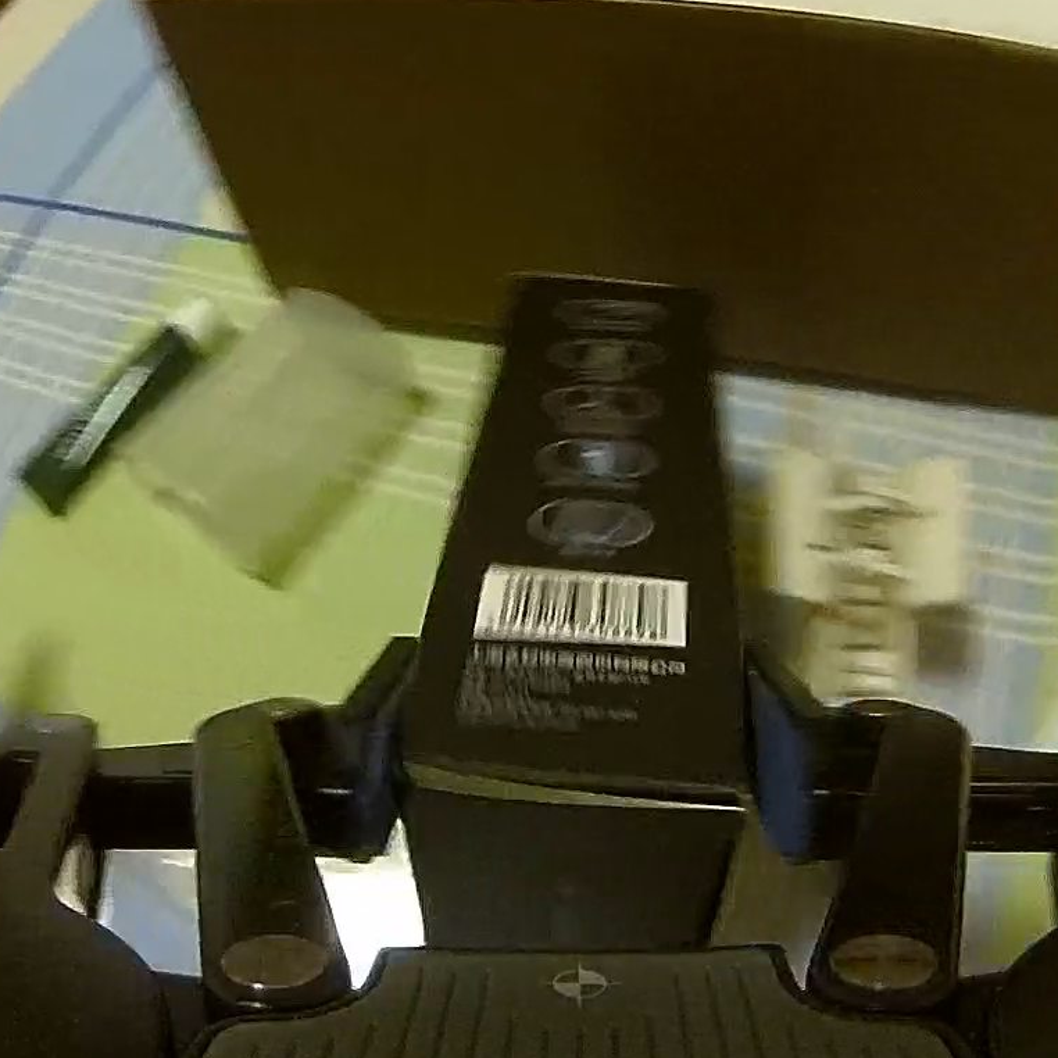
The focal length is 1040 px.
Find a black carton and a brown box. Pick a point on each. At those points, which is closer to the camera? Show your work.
Black carton: pixel (576, 772), depth ≈ 10.7 cm
Brown box: pixel (1008, 57), depth ≈ 18.2 cm
Depths: 10.7 < 18.2
Answer: black carton
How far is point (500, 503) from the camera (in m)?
0.141
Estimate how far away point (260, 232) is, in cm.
28.9
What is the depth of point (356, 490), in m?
0.282
